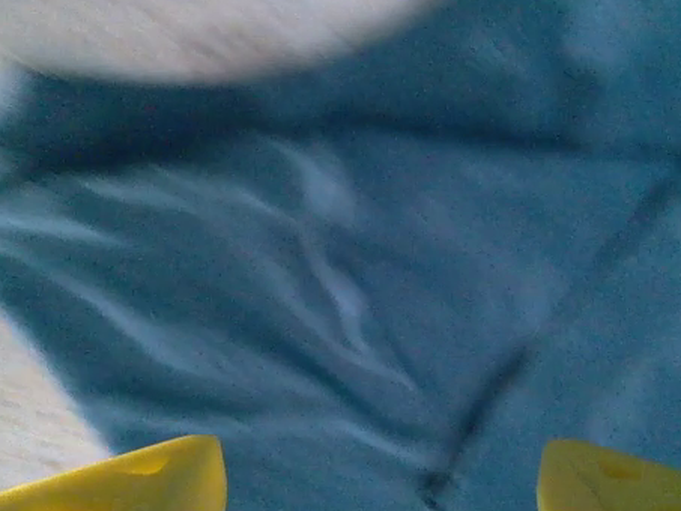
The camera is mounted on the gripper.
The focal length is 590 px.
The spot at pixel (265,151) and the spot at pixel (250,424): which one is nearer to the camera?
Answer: The spot at pixel (265,151)
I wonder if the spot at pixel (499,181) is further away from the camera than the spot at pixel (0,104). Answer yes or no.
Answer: Yes
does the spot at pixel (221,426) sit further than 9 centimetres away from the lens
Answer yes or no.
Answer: Yes
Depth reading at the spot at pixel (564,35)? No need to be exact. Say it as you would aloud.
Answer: Seventeen centimetres
